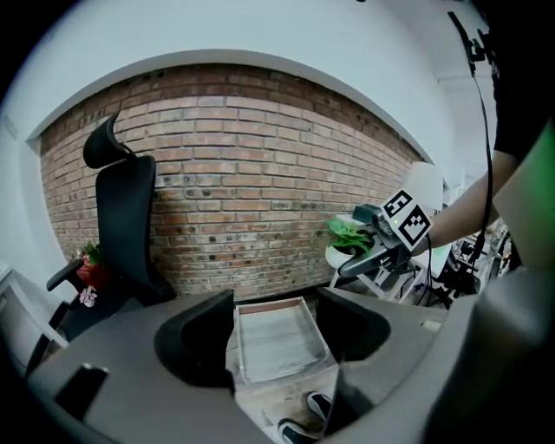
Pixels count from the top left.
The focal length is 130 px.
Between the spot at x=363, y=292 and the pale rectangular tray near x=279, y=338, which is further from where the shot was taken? The spot at x=363, y=292, I'd say.
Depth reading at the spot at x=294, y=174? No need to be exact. Around 646 millimeters.
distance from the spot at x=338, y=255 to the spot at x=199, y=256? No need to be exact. ~705 millimeters
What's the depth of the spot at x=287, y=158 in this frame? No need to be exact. Approximately 604 millimeters.
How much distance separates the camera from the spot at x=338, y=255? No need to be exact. Close to 234 millimeters.
